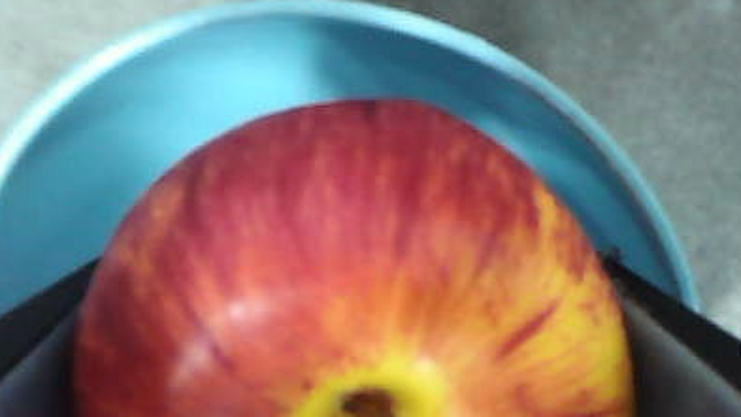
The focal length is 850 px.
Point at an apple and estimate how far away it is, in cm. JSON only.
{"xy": [351, 304], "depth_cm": 8.9}
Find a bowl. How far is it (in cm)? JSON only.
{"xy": [200, 72], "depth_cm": 17.1}
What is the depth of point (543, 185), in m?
0.105
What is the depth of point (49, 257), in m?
0.163
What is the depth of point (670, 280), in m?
0.132
